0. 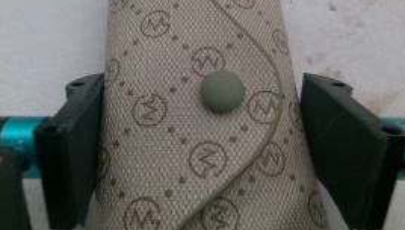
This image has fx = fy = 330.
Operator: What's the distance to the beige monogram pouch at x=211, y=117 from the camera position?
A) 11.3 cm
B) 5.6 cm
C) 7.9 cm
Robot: C
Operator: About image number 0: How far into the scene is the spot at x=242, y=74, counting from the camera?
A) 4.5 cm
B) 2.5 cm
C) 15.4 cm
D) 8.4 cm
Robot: D
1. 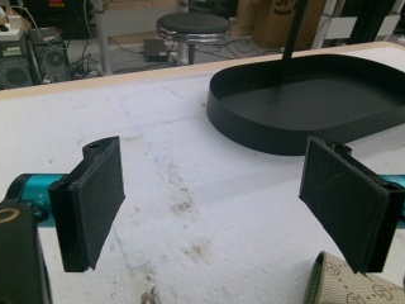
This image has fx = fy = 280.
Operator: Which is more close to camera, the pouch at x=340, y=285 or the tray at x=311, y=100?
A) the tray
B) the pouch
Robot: B
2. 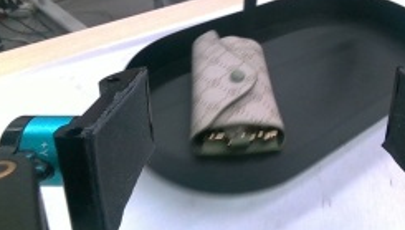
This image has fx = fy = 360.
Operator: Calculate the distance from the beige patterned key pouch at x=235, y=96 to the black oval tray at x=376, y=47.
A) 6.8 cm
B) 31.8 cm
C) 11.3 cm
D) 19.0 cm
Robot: D
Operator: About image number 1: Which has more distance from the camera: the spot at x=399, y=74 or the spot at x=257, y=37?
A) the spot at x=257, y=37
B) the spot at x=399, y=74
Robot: A
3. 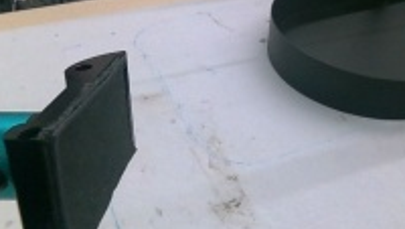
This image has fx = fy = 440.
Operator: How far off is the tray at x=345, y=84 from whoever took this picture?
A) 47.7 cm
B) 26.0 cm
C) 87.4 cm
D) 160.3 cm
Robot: B
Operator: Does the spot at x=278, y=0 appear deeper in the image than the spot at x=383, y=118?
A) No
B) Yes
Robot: B
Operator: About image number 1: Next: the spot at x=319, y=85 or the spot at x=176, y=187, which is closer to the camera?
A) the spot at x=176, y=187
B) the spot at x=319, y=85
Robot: A
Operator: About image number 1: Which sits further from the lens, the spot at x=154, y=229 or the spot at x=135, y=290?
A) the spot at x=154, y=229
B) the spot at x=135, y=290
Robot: A
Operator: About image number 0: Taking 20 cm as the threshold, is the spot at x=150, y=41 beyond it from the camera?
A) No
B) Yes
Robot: A
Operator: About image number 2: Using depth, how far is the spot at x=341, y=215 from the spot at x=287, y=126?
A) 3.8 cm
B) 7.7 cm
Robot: B
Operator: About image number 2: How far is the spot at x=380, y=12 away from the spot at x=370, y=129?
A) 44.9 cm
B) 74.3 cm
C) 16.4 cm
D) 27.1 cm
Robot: C
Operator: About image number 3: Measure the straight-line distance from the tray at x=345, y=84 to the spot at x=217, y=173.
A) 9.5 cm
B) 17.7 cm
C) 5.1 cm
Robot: A
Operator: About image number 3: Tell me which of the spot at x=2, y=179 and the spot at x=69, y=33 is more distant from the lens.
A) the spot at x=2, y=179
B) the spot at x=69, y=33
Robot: B
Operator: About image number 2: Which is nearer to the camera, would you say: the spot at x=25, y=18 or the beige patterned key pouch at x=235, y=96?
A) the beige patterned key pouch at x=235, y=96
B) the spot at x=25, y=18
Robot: A
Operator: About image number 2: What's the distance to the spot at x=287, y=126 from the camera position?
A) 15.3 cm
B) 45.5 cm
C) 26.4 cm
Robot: C
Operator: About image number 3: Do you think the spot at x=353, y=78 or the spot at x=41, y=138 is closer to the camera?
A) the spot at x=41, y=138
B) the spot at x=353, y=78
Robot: A
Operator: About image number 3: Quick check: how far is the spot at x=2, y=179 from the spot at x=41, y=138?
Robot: 1.6 cm
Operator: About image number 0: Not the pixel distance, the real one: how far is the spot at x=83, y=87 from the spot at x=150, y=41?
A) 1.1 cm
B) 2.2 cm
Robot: B
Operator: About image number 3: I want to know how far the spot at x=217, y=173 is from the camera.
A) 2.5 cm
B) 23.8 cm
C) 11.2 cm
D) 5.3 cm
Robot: B
